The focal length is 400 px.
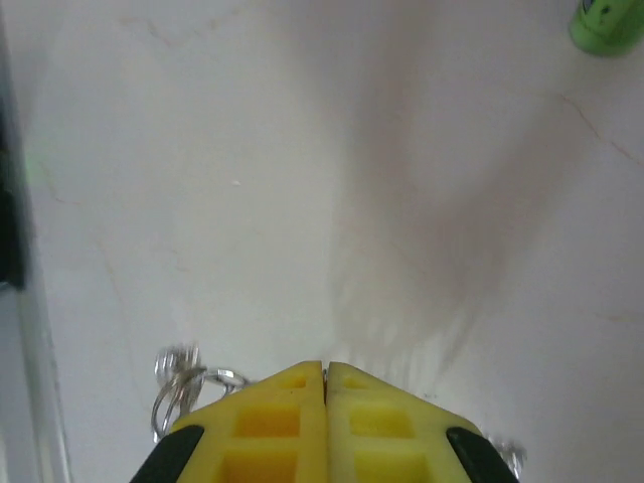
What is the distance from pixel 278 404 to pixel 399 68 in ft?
0.979

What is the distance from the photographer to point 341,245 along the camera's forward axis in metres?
0.272

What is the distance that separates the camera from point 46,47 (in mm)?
369

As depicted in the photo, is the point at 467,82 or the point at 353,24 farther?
the point at 353,24

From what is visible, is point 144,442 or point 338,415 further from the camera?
point 144,442

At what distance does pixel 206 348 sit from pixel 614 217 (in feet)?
0.915

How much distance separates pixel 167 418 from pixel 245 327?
7.3 cm

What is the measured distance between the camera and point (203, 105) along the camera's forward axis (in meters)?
0.324

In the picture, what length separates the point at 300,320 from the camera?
259mm

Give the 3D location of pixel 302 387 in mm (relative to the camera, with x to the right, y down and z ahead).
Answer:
(-4, 29, 79)

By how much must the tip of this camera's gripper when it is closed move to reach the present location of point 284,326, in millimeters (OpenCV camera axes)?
(-25, 22, 165)

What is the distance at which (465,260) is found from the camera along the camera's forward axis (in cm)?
25.7

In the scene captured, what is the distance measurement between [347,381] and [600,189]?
0.261 meters

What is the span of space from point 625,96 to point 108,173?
1.285ft

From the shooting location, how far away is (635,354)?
0.228m

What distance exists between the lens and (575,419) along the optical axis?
222 mm

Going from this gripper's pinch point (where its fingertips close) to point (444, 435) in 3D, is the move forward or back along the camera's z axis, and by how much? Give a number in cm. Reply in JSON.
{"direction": "back", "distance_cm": 3.3}

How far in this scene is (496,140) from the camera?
28.0 cm

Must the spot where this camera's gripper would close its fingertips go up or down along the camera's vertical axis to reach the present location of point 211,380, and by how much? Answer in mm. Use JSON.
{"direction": "down", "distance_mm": 56}

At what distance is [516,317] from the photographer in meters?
0.242

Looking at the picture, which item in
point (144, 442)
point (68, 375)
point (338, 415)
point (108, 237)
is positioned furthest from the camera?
point (108, 237)

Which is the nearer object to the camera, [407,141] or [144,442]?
[144,442]

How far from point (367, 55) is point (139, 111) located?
195 mm

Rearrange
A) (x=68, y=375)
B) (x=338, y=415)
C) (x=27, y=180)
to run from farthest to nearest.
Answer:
(x=27, y=180)
(x=68, y=375)
(x=338, y=415)

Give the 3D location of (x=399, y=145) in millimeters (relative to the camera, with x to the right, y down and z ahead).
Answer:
(58, -70, 289)

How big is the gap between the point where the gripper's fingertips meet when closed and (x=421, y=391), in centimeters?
16.4

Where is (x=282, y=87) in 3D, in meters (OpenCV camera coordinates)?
(-0.031, -0.125, 0.319)
